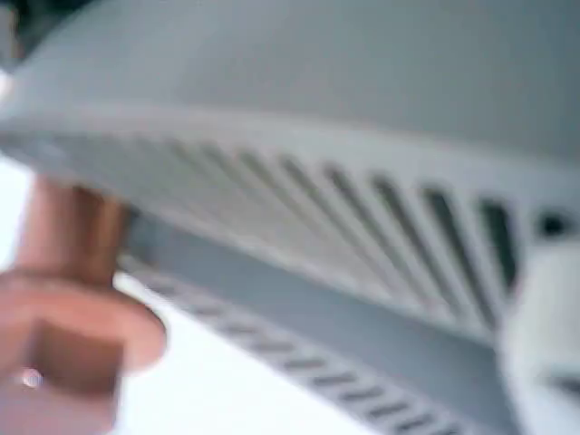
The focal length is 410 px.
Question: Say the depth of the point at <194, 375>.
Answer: Approximately 9.6 in

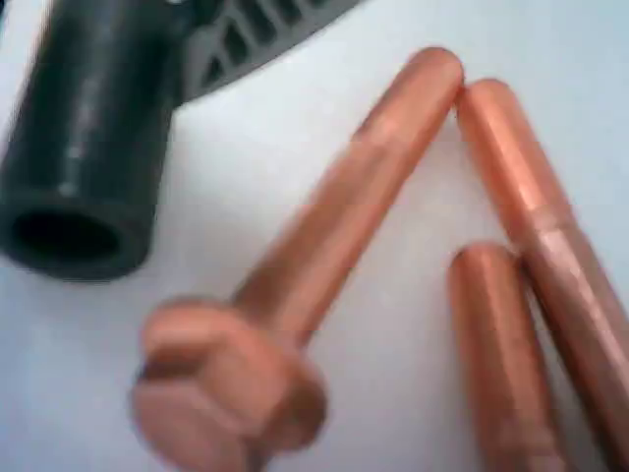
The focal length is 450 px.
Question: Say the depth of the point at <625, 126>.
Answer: Approximately 5.0 in

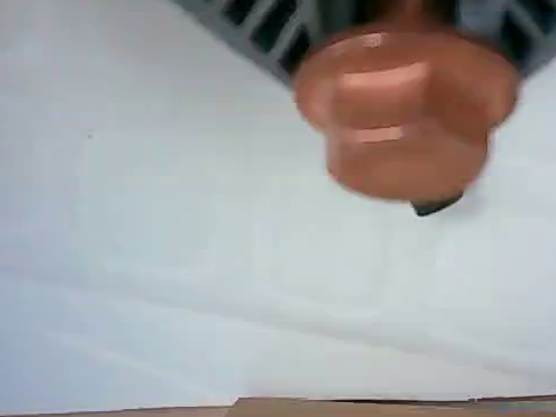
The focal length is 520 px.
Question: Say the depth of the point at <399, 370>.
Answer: Approximately 14.5 in

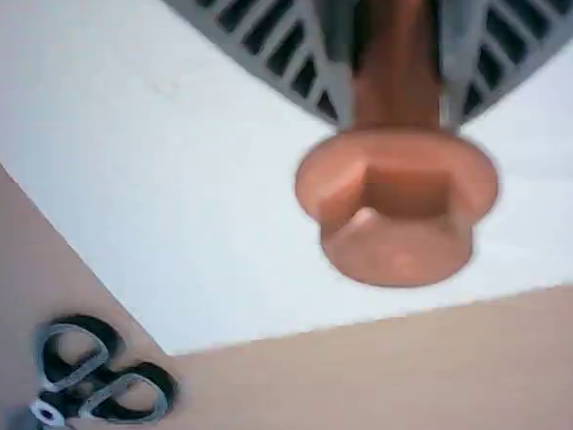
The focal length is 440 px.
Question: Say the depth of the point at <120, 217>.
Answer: Approximately 9.9 in

